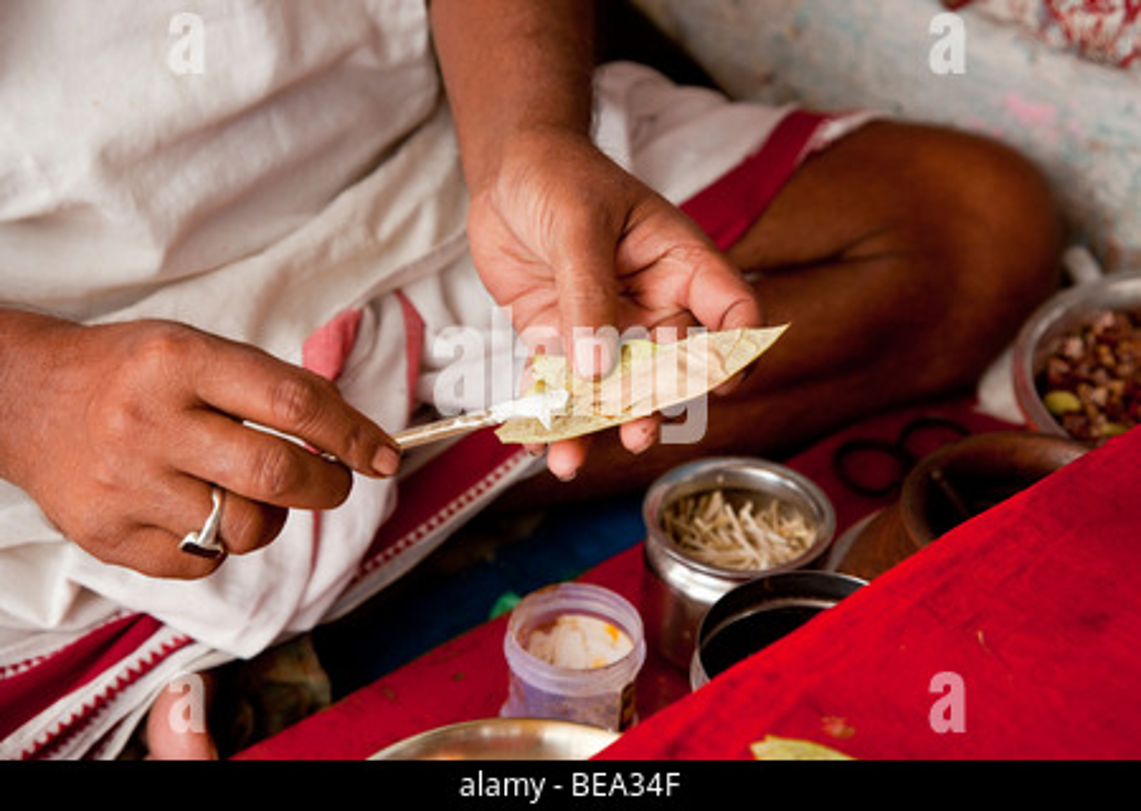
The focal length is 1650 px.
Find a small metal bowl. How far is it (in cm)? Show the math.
Pixel: (698, 579)
Edges: (645, 624), (784, 467)
Size in the image = sqrt((784 - 645)^2 + (624 - 467)^2) = 210 px
Real size: about 11.8 cm
Distance from the camera = focal length * real size / size in the image = 1650 * 11.8 / 210 = 92.7 cm
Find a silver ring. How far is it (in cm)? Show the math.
Pixel: (209, 530)
Edges: (199, 556), (221, 490)
Size in the image = sqrt((221 - 199)^2 + (556 - 490)^2) = 70 px
Real size: about 3.3 cm
Distance from the camera = focal length * real size / size in the image = 1650 * 3.3 / 70 = 77.8 cm
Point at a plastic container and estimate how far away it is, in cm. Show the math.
Pixel: (579, 680)
Edges: (559, 586), (586, 723)
Size in the image = sqrt((586 - 559)^2 + (723 - 586)^2) = 140 px
Real size: about 7.3 cm
Distance from the camera = focal length * real size / size in the image = 1650 * 7.3 / 140 = 86.0 cm
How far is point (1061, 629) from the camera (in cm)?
61.4
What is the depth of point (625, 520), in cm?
111.7
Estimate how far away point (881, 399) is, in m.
1.157
